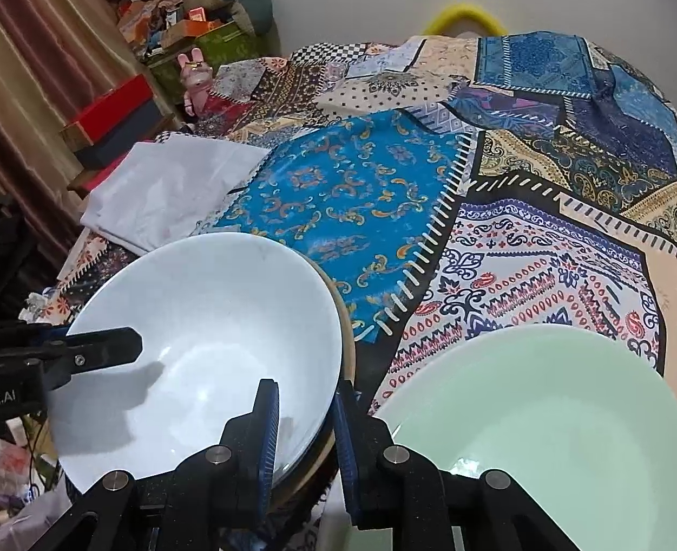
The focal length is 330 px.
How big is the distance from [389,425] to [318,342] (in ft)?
0.154

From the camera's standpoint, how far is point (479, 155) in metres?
0.283

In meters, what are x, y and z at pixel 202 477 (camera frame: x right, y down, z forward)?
(-0.030, 0.045, 0.061)

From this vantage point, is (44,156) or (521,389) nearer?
(521,389)

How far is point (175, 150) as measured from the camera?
0.622m

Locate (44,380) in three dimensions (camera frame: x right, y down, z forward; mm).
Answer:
(-105, 35, 81)

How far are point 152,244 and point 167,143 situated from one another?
256 mm

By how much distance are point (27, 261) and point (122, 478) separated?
123.2 cm

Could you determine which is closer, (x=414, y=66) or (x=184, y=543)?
(x=184, y=543)

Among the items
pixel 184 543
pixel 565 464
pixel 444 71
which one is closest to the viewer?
pixel 184 543

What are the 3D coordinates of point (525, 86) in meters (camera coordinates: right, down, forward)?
(0.368, -0.370, 0.496)

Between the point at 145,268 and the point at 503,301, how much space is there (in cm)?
19.9

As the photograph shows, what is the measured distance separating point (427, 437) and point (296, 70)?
38.74 inches

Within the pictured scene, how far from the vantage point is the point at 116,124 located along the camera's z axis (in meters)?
0.733

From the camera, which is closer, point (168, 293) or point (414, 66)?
point (168, 293)

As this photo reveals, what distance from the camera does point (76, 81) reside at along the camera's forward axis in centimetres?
99.4

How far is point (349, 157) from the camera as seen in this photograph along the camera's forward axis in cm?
30.9

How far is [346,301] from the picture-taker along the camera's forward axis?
211 mm

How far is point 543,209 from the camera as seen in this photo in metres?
0.219

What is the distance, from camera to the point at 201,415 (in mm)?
144

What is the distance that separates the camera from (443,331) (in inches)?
7.11

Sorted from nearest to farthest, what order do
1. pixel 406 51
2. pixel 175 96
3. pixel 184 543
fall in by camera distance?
pixel 184 543 → pixel 406 51 → pixel 175 96

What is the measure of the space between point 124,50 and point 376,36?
1.188m
